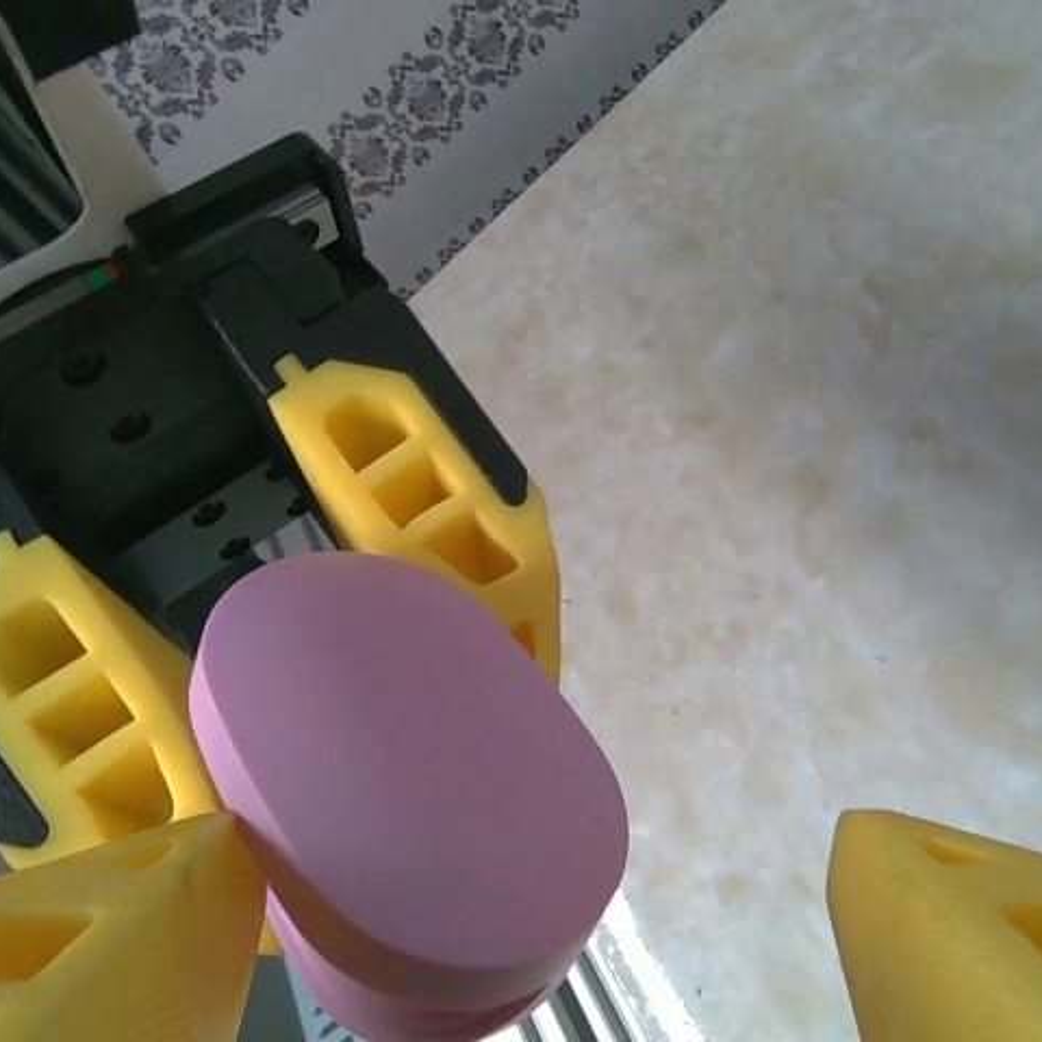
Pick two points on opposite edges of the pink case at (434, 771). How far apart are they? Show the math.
True size: about 3.9 cm
Edge pixels: (259, 859), (568, 705)
Apparent size = sqrt((568 - 259)^2 + (859 - 705)^2) = 345 px
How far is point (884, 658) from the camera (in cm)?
36.3
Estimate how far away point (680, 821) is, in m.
0.377
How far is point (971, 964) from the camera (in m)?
0.065
